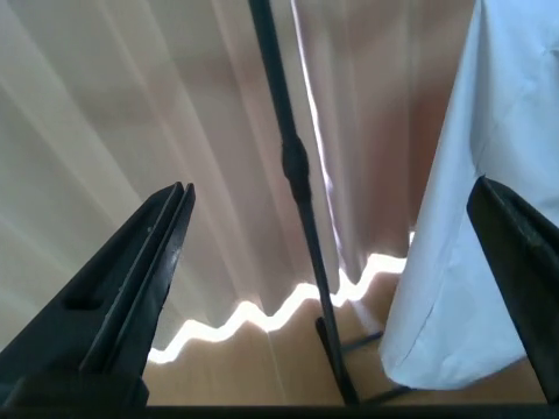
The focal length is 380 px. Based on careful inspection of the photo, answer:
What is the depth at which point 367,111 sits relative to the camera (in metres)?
0.775

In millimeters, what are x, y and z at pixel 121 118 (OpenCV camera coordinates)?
(-279, -163, 689)

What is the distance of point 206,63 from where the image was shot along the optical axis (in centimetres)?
66.0

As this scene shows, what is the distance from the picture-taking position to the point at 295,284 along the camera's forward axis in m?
1.182

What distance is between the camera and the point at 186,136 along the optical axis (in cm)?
74.5

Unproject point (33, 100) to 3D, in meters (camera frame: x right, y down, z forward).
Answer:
(-0.404, -0.179, 0.643)

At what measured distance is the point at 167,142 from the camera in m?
0.756

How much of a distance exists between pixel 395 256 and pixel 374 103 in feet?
1.867

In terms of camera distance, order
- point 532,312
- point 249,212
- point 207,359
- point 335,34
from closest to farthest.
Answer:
point 532,312 < point 335,34 < point 249,212 < point 207,359

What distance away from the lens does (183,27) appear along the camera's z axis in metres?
0.606

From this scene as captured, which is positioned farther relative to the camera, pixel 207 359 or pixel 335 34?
pixel 207 359

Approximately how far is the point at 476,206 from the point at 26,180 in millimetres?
807

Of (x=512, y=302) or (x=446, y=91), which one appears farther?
(x=446, y=91)

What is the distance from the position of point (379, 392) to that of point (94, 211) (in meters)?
0.812

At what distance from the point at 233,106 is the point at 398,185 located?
46.2 cm

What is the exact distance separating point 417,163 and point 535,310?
0.848m

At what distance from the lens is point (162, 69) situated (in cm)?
63.7

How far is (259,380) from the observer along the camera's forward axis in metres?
1.077

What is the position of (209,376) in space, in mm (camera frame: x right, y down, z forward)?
(-207, 492, 1131)

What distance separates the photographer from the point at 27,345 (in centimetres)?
9.8

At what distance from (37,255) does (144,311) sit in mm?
880

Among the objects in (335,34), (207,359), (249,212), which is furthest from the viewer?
(207,359)

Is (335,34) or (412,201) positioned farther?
(412,201)
